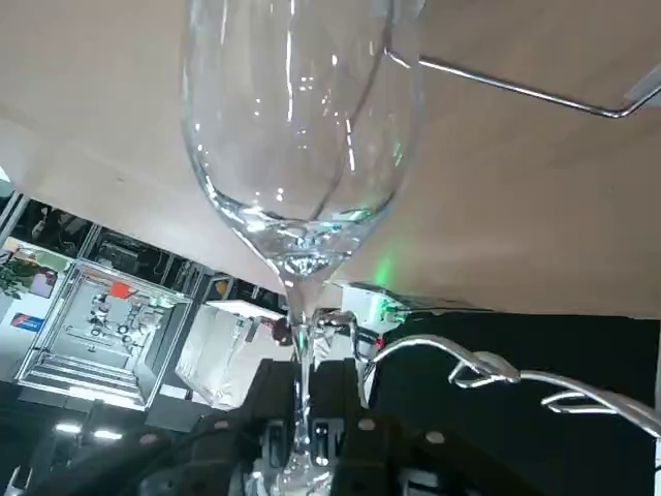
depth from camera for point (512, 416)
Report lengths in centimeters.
The camera is 109.9 cm from point (512, 416).
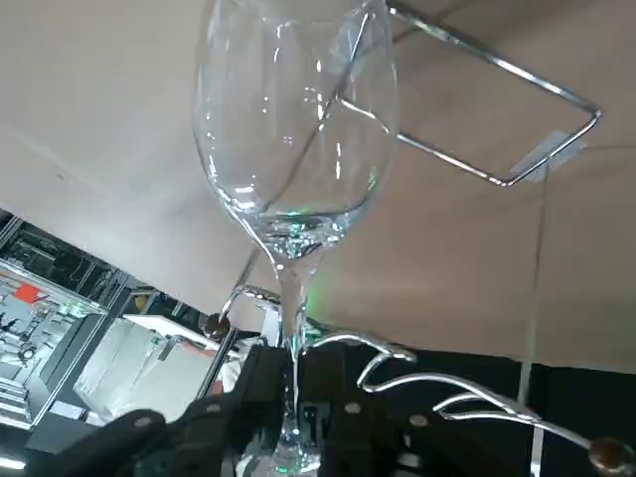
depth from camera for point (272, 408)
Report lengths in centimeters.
The camera is 10.8 cm from point (272, 408).
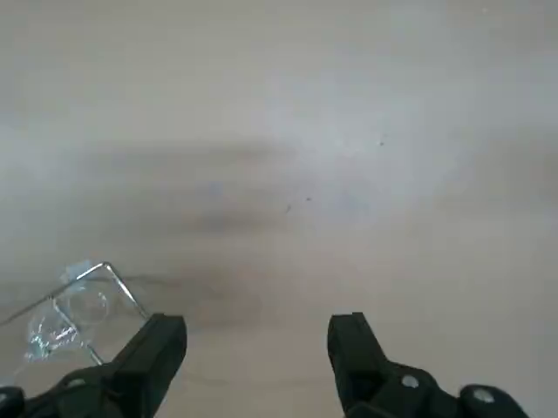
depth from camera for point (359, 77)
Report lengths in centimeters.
The camera is 49.5 cm from point (359, 77).
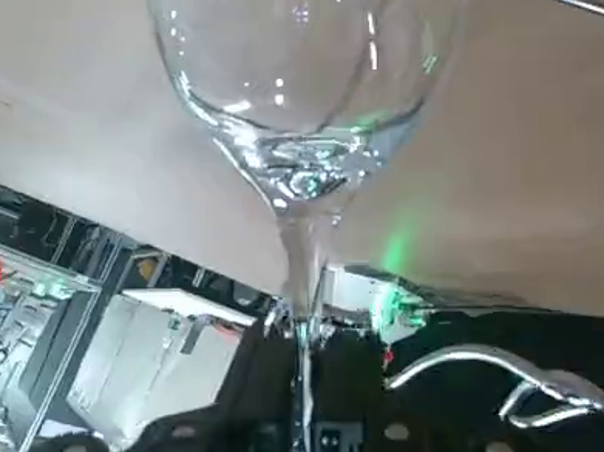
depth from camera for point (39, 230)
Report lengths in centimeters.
The camera is 482.8 cm from point (39, 230).
